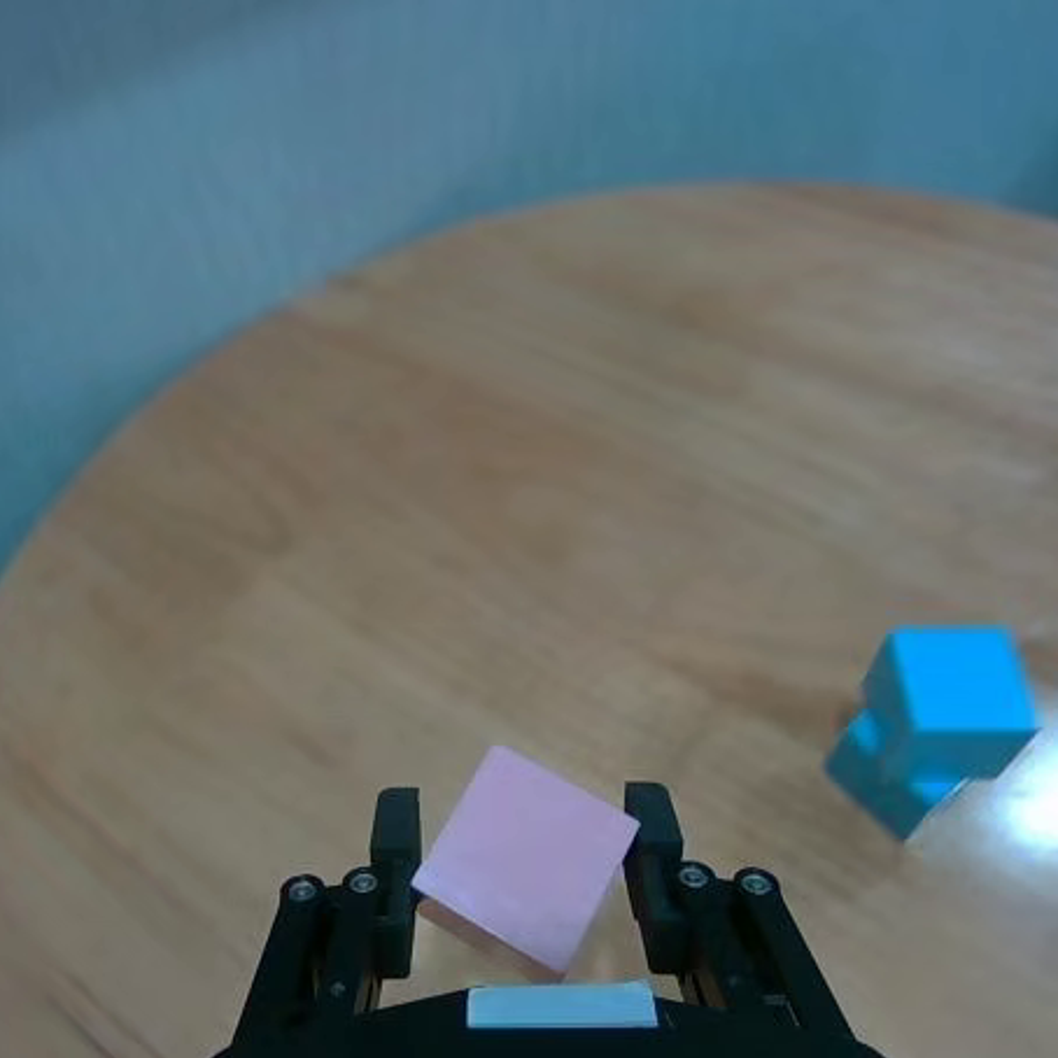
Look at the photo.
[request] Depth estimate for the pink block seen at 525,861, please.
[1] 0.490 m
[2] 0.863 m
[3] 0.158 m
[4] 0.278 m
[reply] 3
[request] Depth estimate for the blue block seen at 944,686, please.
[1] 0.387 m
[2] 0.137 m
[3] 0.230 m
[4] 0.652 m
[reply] 3
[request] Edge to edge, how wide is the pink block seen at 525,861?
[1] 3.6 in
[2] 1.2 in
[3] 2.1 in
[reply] 2
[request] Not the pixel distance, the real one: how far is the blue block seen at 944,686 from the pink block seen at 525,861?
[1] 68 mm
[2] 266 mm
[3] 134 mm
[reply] 3
